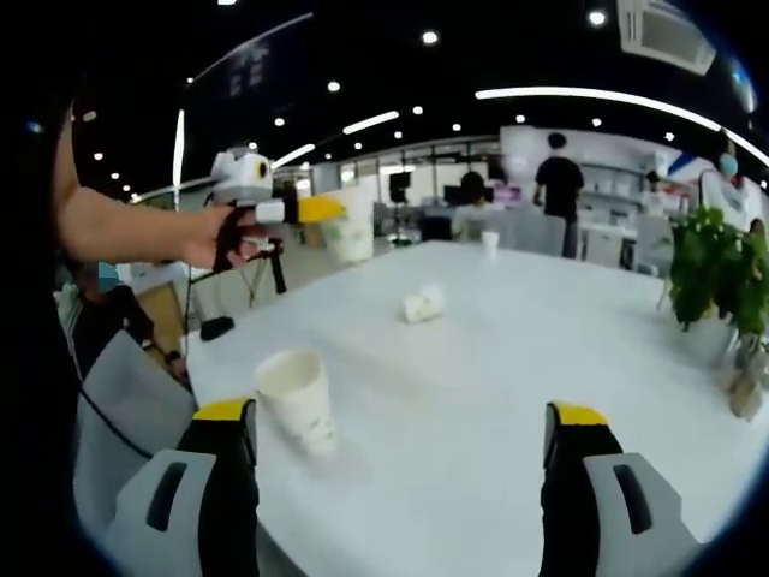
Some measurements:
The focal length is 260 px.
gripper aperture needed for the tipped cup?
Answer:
about 87 mm
